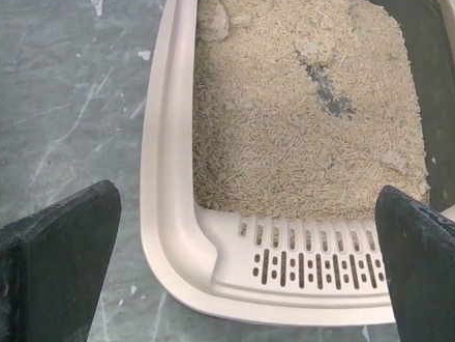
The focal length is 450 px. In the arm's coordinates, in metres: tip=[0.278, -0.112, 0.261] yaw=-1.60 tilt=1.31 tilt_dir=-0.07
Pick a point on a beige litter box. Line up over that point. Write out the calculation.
Beige litter box: pixel (270, 272)
Going straight down, the gripper lands at: (215, 261)
Offset right in the image ≈ 0.038 m
Offset up in the image ≈ -0.004 m
Image right, in the arm's axes = (cos(yaw), sin(yaw)) = (cos(-1.60), sin(-1.60)) = (-0.029, -1.000)
Image up, in the arm's axes = (-sin(yaw), cos(yaw)) = (1.000, -0.029)
Move = offset right × image right + offset up × image up = 0.038 × (-0.029, -1.000) + (-0.004) × (1.000, -0.029) = (-0.005, -0.038) m
New position = tip + move = (0.278, -0.112) + (-0.005, -0.038) = (0.273, -0.150) m
Distance to move = √((-0.005)² + (-0.038)²) = 0.038 m
Already lined up (within 0.02 m)? 0.038 ≥ 0.02, so no
